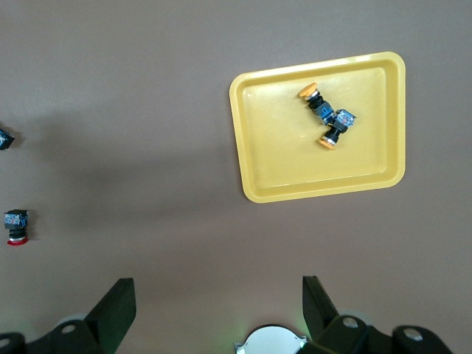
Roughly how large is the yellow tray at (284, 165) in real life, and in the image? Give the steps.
True size ≈ 33.6 cm
Edge pixels: (236, 141), (404, 116)
Size in the image = √((404 - 236)² + (141 - 116)²) = 170 px
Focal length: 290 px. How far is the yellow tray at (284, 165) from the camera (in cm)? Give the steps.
Distance from the camera = focal length · true size / size in the image = 290 · 33.6 / 170 = 57.3 cm
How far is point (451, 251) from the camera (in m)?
0.646
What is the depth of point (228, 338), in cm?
73.3
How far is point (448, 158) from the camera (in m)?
0.592
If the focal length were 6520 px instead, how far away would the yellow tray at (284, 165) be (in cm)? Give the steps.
Distance from the camera = focal length · true size / size in the image = 6520 · 33.6 / 170 = 1288.7 cm
